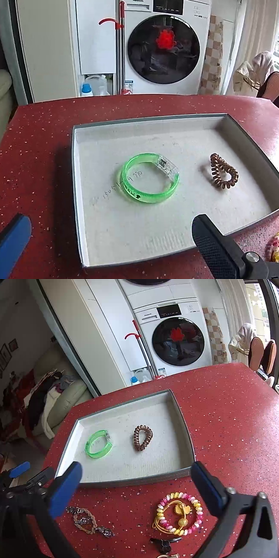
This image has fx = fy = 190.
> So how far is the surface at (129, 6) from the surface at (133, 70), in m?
0.443
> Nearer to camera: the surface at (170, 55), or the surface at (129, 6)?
surface at (129, 6)
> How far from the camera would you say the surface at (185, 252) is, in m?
0.183
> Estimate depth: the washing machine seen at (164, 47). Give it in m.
1.170
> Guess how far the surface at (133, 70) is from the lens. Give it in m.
1.247
